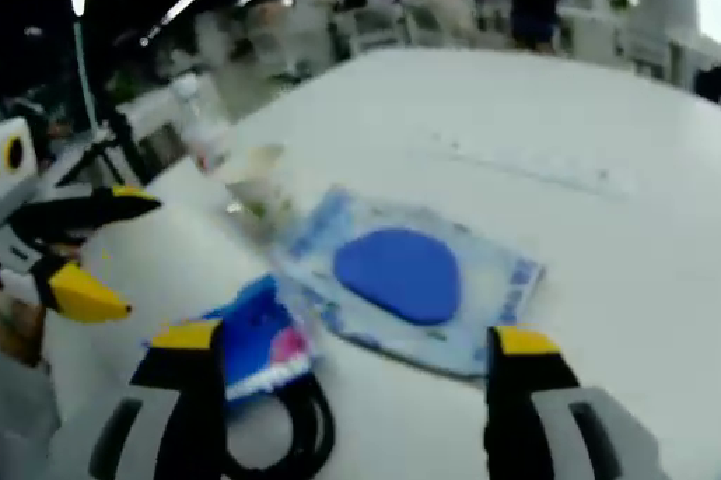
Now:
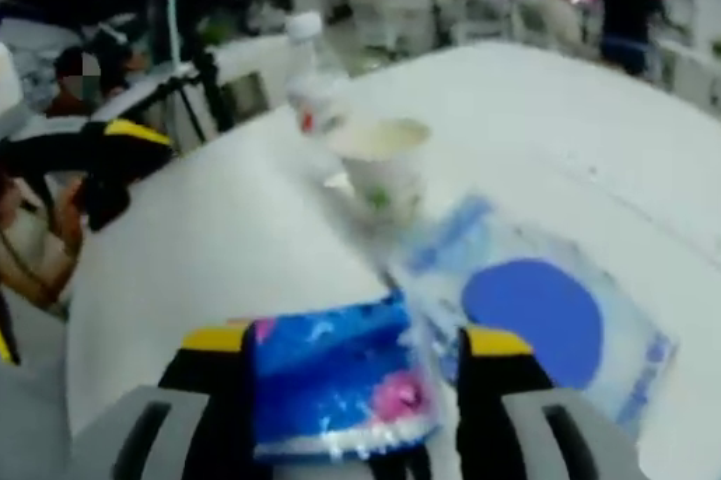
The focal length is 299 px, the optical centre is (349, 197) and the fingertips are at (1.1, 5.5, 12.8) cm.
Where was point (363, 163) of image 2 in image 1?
[237, 185]
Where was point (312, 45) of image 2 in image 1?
[195, 101]
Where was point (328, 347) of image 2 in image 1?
[227, 319]
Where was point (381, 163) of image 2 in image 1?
[249, 182]
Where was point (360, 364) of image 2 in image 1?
[257, 327]
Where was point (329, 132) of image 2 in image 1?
[219, 167]
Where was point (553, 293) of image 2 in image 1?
[409, 249]
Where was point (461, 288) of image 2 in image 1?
[332, 262]
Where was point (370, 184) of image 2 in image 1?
[249, 201]
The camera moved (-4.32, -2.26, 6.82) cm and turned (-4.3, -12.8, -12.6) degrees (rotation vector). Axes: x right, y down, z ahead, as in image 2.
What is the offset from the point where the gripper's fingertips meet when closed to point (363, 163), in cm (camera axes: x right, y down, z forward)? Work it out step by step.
Same point in image 1: (237, 185)
Lens distortion: too large to triangulate
Depth ≈ 19.9 cm
Right of the camera = (x - centre x) · depth / focal length = (363 - 349) · 19.9 / 299 = 0.9 cm
Down from the camera = (y - centre y) · depth / focal length = (163 - 197) · 19.9 / 299 = -2.3 cm
From the fingertips = (right, down, depth) - fingertips = (0.9, -2.3, 19.9) - (1.1, 5.5, 12.8) = (-0.2, -7.8, 7.1) cm
If I closed now, would that point be between the fingertips? no
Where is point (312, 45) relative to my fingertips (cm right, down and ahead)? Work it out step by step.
Same point in image 1: (195, 101)
Lens distortion: too large to triangulate
Depth ≈ 23.7 cm
Right of the camera ≈ -3.2 cm
Down from the camera ≈ -13.3 cm
From the fingertips = (right, down, depth) - fingertips = (-3.2, -13.3, 23.7) - (1.1, 5.5, 12.8) = (-4.3, -18.8, 10.9) cm
If I closed now, would that point be between the fingertips? no
